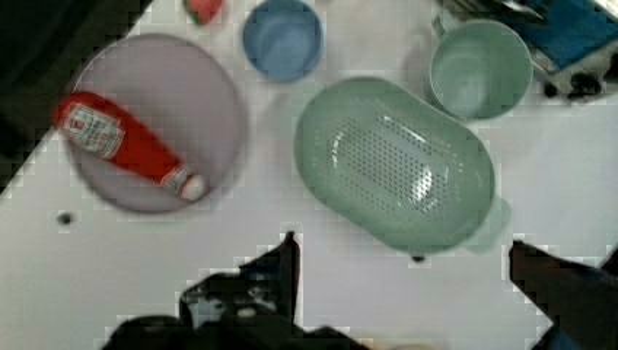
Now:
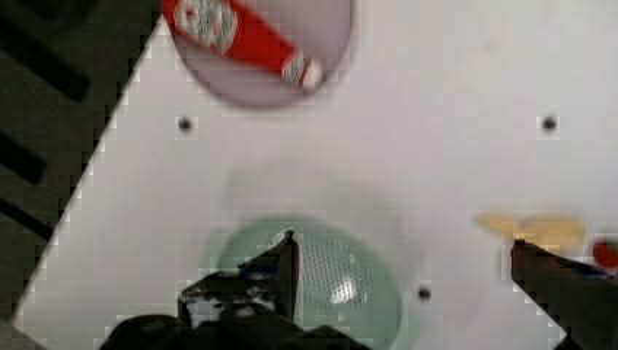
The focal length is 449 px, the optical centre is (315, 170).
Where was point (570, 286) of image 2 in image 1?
on the gripper
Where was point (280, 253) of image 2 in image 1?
on the gripper
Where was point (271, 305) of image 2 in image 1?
on the gripper
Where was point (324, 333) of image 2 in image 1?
on the gripper
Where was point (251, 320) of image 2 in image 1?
on the gripper
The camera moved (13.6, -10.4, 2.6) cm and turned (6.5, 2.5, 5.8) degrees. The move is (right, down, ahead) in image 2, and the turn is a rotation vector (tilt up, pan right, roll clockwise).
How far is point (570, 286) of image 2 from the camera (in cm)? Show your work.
In image 1: it moves with the camera, so can't triangulate
Estimated depth ≈ 13.5 cm
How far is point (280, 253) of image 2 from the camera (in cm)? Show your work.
In image 1: it moves with the camera, so can't triangulate
Estimated depth ≈ 14.0 cm
